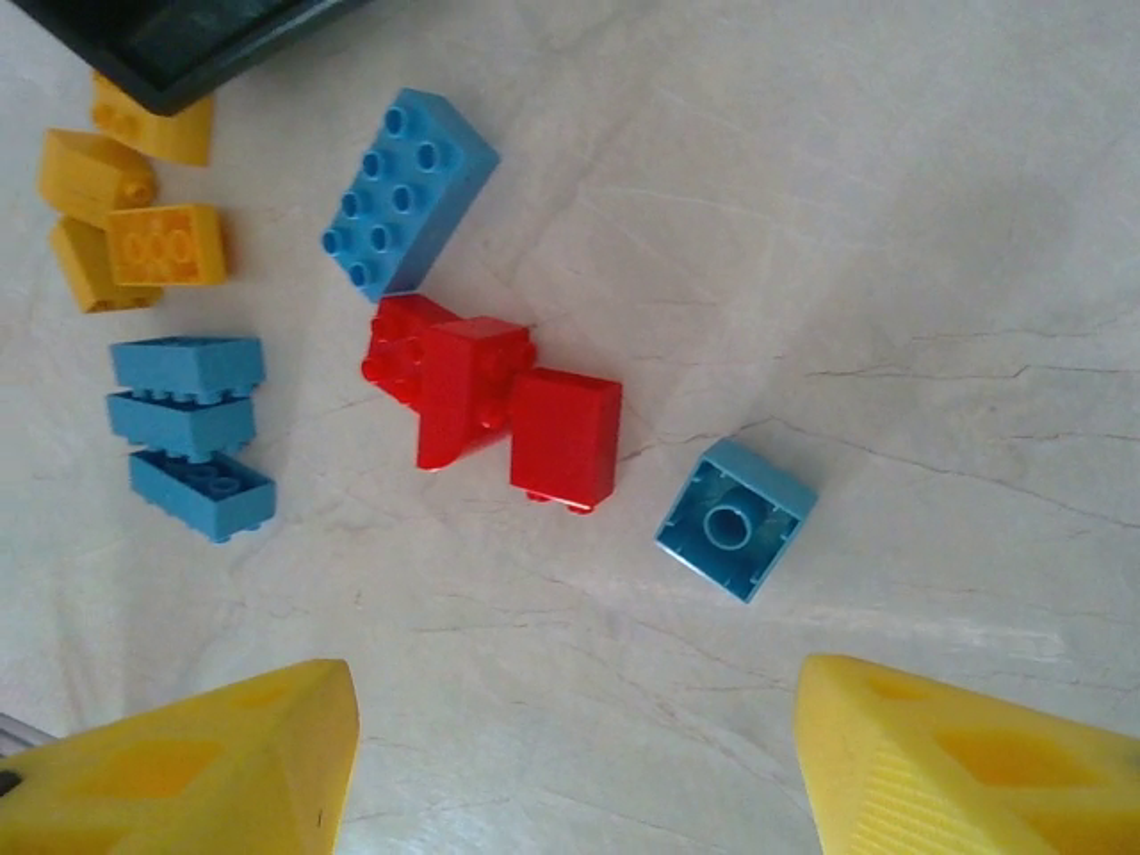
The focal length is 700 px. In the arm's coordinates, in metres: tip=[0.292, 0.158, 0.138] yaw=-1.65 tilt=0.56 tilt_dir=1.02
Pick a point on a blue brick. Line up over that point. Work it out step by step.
Blue brick: pixel (734, 521)
Going straight down, the gripper lands at: (770, 483)
Error right in the image ≈ -0.010 m
Error up in the image ≈ -0.013 m
Image right, in the arm's axes = (cos(yaw), sin(yaw)) = (cos(-1.65), sin(-1.65)) = (-0.079, -0.997)
Image up, in the arm's axes = (-sin(yaw), cos(yaw)) = (0.997, -0.079)
Move = error right * image right + error up * image up = -0.010 * (-0.079, -0.997) + (-0.013) * (0.997, -0.079) = (-0.012, 0.011) m
Goal = tip + move = (0.292, 0.158) + (-0.012, 0.011) = (0.280, 0.169) m
Length of the move = sqrt((-0.012)^2 + 0.011^2) = 0.016 m
Already lined up (within 0.02 m)? 0.016 < 0.02, so yes
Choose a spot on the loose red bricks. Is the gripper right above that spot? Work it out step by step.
Loose red bricks: pixel (490, 401)
Going straight down, the gripper lands at: (770, 483)
Error right in the image ≈ -0.086 m
Error up in the image ≈ 0.016 m
Image right, in the arm's axes = (cos(yaw), sin(yaw)) = (cos(-1.65), sin(-1.65)) = (-0.079, -0.997)
Image up, in the arm's axes = (-sin(yaw), cos(yaw)) = (0.997, -0.079)
Move = error right * image right + error up * image up = -0.086 * (-0.079, -0.997) + 0.016 * (0.997, -0.079) = (0.023, 0.084) m
Goal = tip + move = (0.292, 0.158) + (0.023, 0.084) = (0.315, 0.242) m
Length of the move = sqrt(0.023^2 + 0.084^2) = 0.087 m
Lined up (within 0.02 m)? 0.087 >= 0.02, so no
